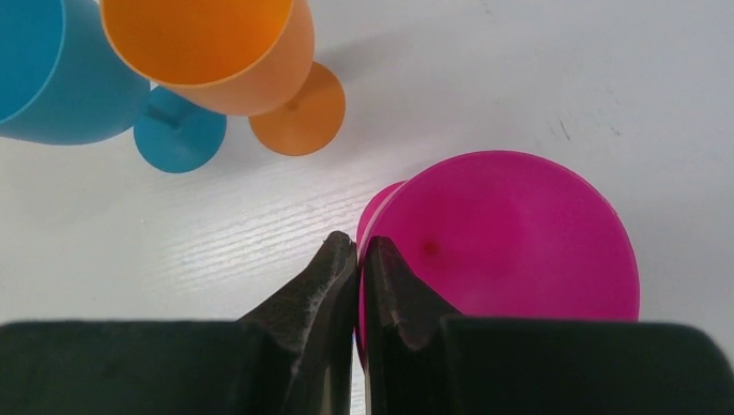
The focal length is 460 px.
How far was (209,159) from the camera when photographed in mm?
351

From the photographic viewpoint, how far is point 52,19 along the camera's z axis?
0.794ft

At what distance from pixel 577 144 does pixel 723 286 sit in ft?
0.44

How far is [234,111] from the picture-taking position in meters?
0.23

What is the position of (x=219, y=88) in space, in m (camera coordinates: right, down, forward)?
(-0.060, -0.049, 0.186)

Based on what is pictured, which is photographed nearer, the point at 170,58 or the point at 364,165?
the point at 170,58

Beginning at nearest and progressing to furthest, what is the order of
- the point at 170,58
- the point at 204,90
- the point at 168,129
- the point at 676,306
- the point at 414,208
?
the point at 414,208 < the point at 204,90 < the point at 170,58 < the point at 676,306 < the point at 168,129

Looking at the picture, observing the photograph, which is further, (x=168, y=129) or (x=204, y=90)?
(x=168, y=129)

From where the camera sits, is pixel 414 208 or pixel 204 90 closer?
pixel 414 208

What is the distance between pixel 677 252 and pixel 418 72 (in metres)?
0.22

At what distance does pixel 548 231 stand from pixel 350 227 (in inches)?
7.92

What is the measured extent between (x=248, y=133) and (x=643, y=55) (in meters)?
0.29

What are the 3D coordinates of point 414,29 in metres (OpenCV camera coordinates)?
(0.036, -0.135, 0.343)

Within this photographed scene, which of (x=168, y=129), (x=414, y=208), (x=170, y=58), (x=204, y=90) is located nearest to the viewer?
(x=414, y=208)

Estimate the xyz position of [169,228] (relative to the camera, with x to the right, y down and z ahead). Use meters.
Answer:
(-0.150, 0.016, 0.350)

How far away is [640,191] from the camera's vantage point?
31.8 centimetres

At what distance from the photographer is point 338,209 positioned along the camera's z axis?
0.34 meters

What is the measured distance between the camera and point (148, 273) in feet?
1.15

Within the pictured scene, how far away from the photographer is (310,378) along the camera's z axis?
6.3 centimetres

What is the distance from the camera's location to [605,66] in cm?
32.7

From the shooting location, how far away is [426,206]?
152 millimetres

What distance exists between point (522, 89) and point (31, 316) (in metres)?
0.41

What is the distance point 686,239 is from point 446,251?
0.798 ft
